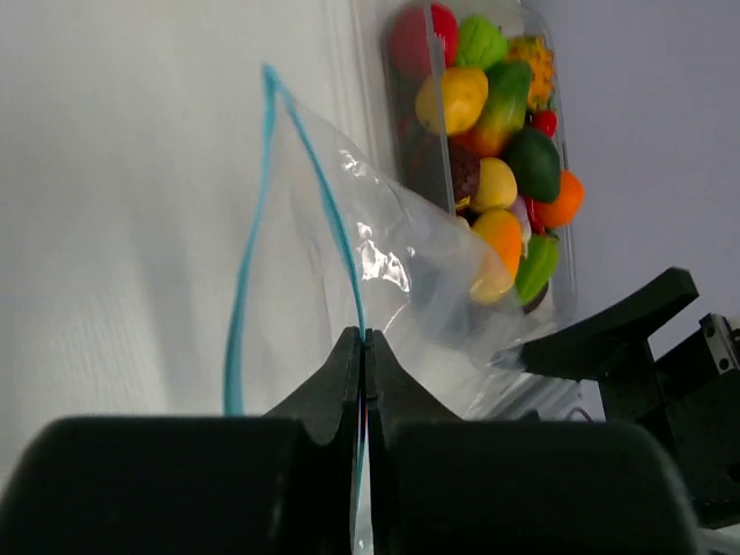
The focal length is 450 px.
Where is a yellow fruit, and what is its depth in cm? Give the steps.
Position in the image: (497, 190)
Edge pixels: (491, 209), (502, 161)
Span in pixels = √((502 − 491)² + (209 − 161)²) = 49 px
True span ≈ 5.6 cm
Depth = focal length × true span / span in pixels = 450 × 5.6 / 49 = 51.4 cm
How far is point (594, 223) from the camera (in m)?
0.761
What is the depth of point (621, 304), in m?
0.267
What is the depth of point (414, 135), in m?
0.484
